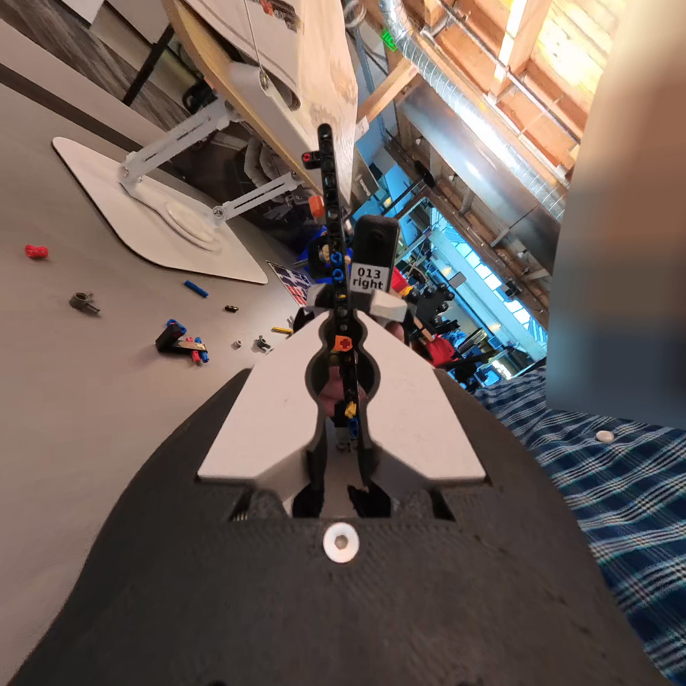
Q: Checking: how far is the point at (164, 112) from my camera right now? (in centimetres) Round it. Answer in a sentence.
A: Along the camera's viewing axis, the point at (164, 112) is 306 centimetres out.
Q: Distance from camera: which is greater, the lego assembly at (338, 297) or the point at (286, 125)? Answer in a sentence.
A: Of the two, the lego assembly at (338, 297) and the point at (286, 125), the farther is the point at (286, 125).
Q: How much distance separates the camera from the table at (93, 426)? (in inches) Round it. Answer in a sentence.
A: The table at (93, 426) lies at roughly 6 inches from the camera.
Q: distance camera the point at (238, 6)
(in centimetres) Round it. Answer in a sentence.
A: Relative to the camera, the point at (238, 6) sits at a depth of 20 centimetres.
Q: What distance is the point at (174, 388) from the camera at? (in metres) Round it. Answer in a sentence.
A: Looking through the camera, the point at (174, 388) is about 0.20 metres away.
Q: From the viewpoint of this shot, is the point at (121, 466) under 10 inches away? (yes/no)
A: Yes
